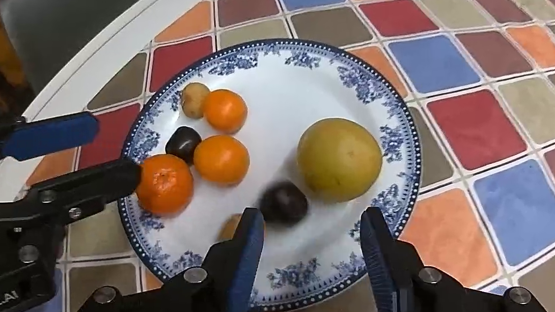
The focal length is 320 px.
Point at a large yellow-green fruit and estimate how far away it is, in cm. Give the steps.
Location: (339, 159)
Edges: (307, 129), (368, 189)
Size in the image = sqrt((368 - 307)^2 + (189 - 129)^2) = 86 px
Physical size: about 4.7 cm
Depth = focal length * physical size / size in the image = 320 * 4.7 / 86 = 17.5 cm
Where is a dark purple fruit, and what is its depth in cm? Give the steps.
Location: (282, 203)
Edges: (259, 202), (308, 202)
Size in the image = 308 - 259 = 49 px
Physical size: about 2.8 cm
Depth = focal length * physical size / size in the image = 320 * 2.8 / 49 = 18.3 cm
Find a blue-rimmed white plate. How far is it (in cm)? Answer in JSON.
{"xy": [291, 83], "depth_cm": 25.0}
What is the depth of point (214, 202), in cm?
19.8
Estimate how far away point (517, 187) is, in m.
0.189
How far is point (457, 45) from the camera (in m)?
0.276
